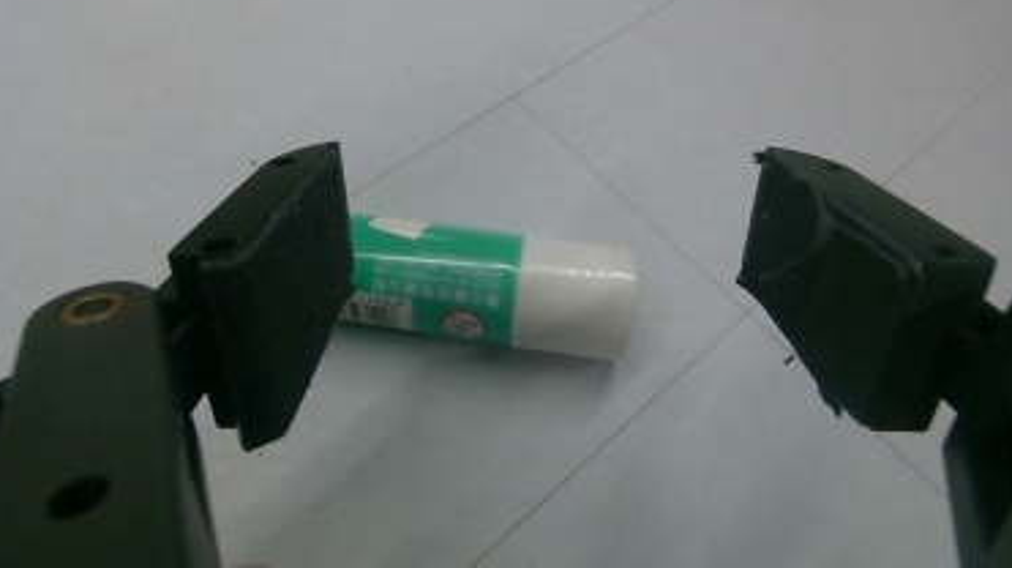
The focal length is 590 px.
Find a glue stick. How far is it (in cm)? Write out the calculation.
Pixel: (473, 285)
Opposite edges: (483, 340), (498, 232)
Apparent size = √((498 - 483)² + (340 - 232)²) = 109 px
Actual size ≈ 2.4 cm
Depth = focal length · actual size / apparent size = 590 · 2.4 / 109 = 13.0 cm
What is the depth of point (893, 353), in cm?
7.3
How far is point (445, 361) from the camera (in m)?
0.143
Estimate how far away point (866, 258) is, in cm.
7.6
